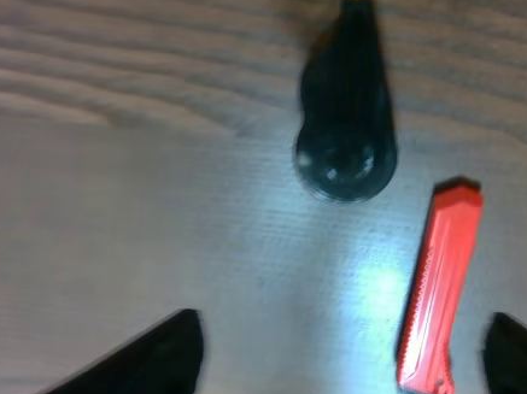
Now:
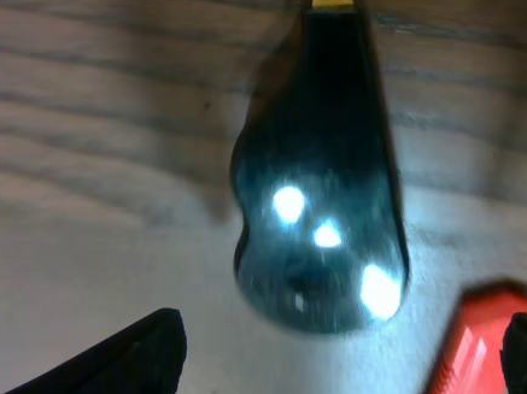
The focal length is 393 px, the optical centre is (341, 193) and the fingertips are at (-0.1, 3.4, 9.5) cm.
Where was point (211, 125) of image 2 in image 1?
[286, 68]
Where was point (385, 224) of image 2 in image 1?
[383, 121]
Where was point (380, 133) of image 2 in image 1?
[380, 71]
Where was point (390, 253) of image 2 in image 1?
[386, 143]
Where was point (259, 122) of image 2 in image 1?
[313, 61]
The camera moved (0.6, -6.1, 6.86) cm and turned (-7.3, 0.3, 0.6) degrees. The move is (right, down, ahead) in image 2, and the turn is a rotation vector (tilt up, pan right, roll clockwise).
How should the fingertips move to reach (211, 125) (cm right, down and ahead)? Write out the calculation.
Match in image 1: (286, 68)
Lens distortion: small
Corrected for the turn = (286, 68) rotated by (7.3, -0.3, -0.6) degrees = (279, 11)
Parallax in y = 11 - 125 = -114 px
Pixels from centre = 11 - 193 = -182 px
Depth = (focal length * move down - pixels from centre * move ahead) / parallax = (393 * (-6.1) - (-182) * 6.86) / (-114) = (-2397.3 - (-1248.52)) / (-114) = -1148.78 / (-114) = 10.1 cm
Right of the camera = (x - centre x) * depth / focal length = (211 - 341) * 10.1 / 393 = -3.3 cm
Down from the camera = (y - centre y) * depth / focal length = (125 - 193) * 10.1 / 393 = -1.7 cm
Offset = (right, down, depth) - fingertips = (-3.3, -1.7, 10.1) - (-0.1, 3.4, 9.5) = (-3.2, -5.1, 0.6) cm
Would the fingertips close on that exact spot? no
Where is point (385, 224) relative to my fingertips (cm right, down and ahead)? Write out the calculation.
Match in image 1: (383, 121)
Lens distortion: small
Corrected for the turn = (383, 121) rotated by (7.3, -0.3, -0.6) degrees = (381, 67)
Parallax in y = 67 - 224 = -157 px
Pixels from centre = 67 - 193 = -126 px
Depth = (focal length * move down - pixels from centre * move ahead) / parallax = (393 * (-6.1) - (-126) * 6.86) / (-157) = (-2397.3 - (-864.36)) / (-157) = -1532.94 / (-157) = 9.8 cm
Right of the camera = (x - centre x) * depth / focal length = (385 - 341) * 9.8 / 393 = 1.1 cm
Down from the camera = (y - centre y) * depth / focal length = (224 - 193) * 9.8 / 393 = 0.8 cm
Offset = (right, down, depth) - fingertips = (1.1, 0.8, 9.8) - (-0.1, 3.4, 9.5) = (1.2, -2.6, 0.3) cm
Would the fingertips close on that exact spot? no
